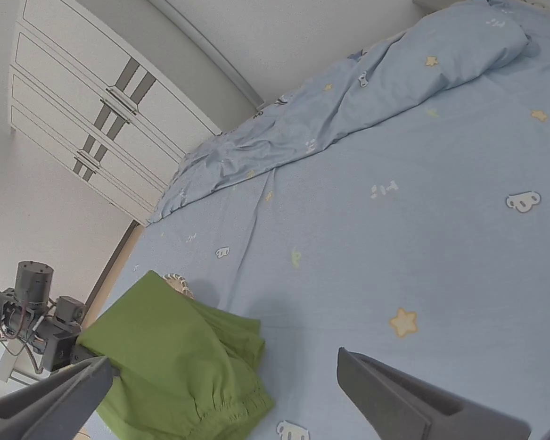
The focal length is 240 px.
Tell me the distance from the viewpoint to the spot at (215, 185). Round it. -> 0.89 meters
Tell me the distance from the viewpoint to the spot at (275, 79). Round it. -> 1.54 meters
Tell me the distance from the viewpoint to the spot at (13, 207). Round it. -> 1.92 meters
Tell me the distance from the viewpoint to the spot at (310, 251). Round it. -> 0.46 meters
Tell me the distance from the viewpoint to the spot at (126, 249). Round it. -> 3.10 meters
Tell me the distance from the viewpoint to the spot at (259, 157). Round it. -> 0.78 meters
